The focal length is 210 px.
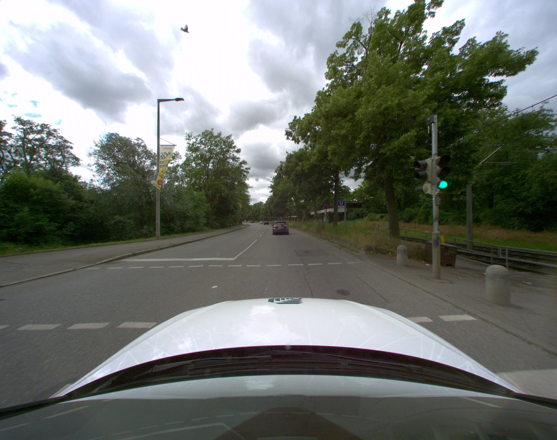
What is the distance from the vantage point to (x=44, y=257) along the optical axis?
8.61 meters

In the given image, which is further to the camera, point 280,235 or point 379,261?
point 280,235

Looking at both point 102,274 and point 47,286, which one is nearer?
point 47,286

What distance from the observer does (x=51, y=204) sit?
56.8 ft

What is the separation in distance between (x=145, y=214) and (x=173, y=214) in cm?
308

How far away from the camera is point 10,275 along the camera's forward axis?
6.21 m

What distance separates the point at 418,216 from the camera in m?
30.6

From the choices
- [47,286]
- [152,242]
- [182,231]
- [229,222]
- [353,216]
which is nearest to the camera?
[47,286]

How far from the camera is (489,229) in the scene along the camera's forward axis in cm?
1981

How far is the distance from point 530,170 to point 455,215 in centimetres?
989

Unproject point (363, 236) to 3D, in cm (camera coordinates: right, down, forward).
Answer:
(413, 87, 1063)

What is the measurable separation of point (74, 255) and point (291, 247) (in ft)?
33.3

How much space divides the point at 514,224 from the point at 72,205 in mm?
39619

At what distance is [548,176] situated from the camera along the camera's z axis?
15241 millimetres

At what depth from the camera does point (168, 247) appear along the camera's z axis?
12.8m

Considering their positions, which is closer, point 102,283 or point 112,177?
point 102,283

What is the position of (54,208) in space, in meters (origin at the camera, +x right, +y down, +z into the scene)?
(-19.36, -0.88, 17.71)

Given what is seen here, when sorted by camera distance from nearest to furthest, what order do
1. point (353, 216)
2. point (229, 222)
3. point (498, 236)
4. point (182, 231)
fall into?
point (498, 236)
point (182, 231)
point (229, 222)
point (353, 216)

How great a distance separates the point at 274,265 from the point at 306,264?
1158 mm

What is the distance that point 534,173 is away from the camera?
16.0 m

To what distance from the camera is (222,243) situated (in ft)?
49.2

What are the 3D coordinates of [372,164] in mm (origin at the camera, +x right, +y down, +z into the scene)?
(4231, -2505, 9793)

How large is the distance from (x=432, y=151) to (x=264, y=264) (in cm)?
596
